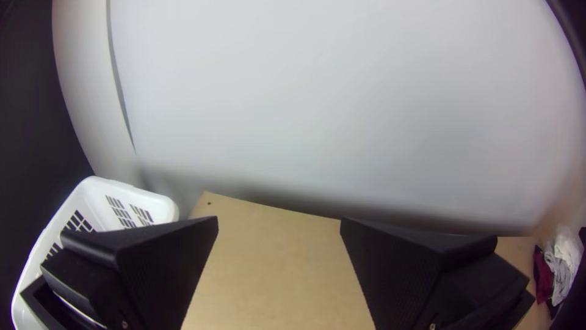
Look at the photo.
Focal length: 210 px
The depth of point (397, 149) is 15.1 inches.
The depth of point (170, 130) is 19.8 inches.
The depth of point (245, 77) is 14.7 inches.
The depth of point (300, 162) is 18.2 inches.
